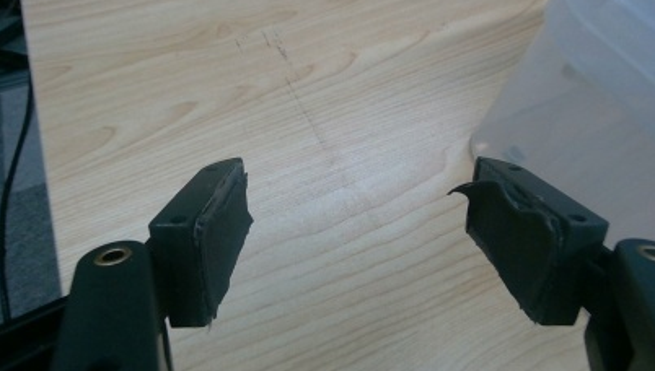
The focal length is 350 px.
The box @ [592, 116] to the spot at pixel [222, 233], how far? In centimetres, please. 14 cm
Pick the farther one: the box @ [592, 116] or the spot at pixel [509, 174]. the box @ [592, 116]
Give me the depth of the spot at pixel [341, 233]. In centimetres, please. 19 cm
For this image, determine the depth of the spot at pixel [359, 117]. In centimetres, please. 23 cm
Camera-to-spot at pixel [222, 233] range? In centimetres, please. 9 cm
